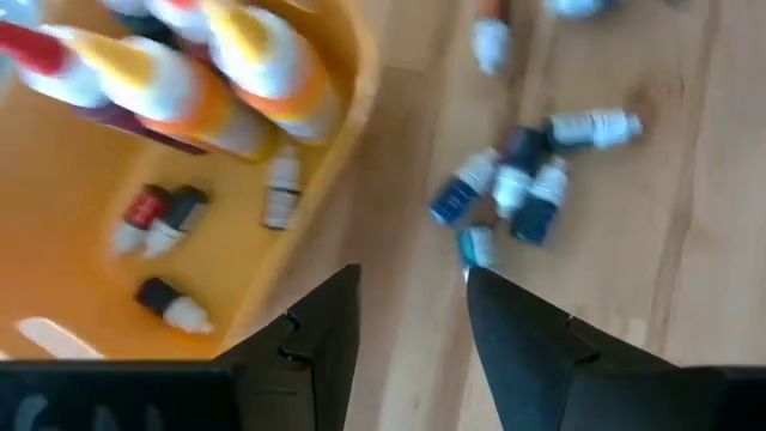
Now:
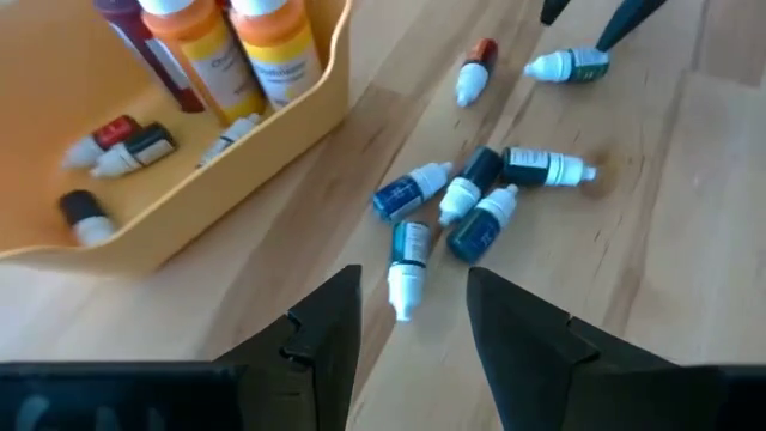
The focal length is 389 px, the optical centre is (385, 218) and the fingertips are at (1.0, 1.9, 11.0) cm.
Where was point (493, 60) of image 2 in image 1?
[511, 7]
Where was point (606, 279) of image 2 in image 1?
[658, 228]
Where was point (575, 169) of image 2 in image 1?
[619, 125]
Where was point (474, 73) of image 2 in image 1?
[494, 33]
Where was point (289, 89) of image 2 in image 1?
[316, 132]
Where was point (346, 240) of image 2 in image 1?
[412, 252]
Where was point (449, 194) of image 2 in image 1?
[502, 188]
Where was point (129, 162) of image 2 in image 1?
[175, 235]
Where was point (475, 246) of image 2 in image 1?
[537, 234]
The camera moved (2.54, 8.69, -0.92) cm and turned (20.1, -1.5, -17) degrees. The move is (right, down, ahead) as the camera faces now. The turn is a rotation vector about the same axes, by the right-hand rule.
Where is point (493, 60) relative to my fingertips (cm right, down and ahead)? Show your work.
Match in image 1: (511, 7)
Lens distortion: small
With the camera's turn undone = (511, 7) rotated by (-20.1, 1.5, 17) degrees = (542, 199)
Parallax in y = 199 - 60 = 139 px
Pixels from centre = 199 - 218 = -19 px
Depth = (focal length × move down - pixels from centre × move ahead) / parallax = (389 × 8.69 - (-19) × (-0.92)) / 139 = (3380.41 - 17.48) / 139 = 3362.93 / 139 = 24.2 cm
Right of the camera = (x - centre x) × depth / focal length = (493 - 385) × 24.2 / 389 = 6.7 cm
Down from the camera = (y - centre y) × depth / focal length = (60 - 218) × 24.2 / 389 = -9.8 cm
From the fingertips = (right, down, depth) - fingertips = (6.7, -9.8, 24.2) - (1.0, 1.9, 11.0) = (5.7, -11.7, 13.2) cm
Would closing now pinch that exact spot? no
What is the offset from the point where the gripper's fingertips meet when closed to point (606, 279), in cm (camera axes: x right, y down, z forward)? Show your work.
Match in image 1: (658, 228)
Lens distortion: small
With the camera's turn undone = (658, 228) rotated by (-20.1, 1.5, 17) degrees = (668, 468)
Parallax in y = 468 - 279 = 189 px
Pixels from centre = 468 - 218 = 250 px
Depth = (focal length × move down - pixels from centre × move ahead) / parallax = (389 × 8.69 - 250 × (-0.92)) / 189 = (3380.41 - (-230)) / 189 = 3610.41 / 189 = 19.1 cm
Right of the camera = (x - centre x) × depth / focal length = (606 - 385) × 19.1 / 389 = 10.9 cm
Down from the camera = (y - centre y) × depth / focal length = (279 - 218) × 19.1 / 389 = 3.0 cm
From the fingertips = (right, down, depth) - fingertips = (10.9, 3.0, 19.1) - (1.0, 1.9, 11.0) = (9.9, 1.1, 8.1) cm
Would closing now pinch that exact spot? no
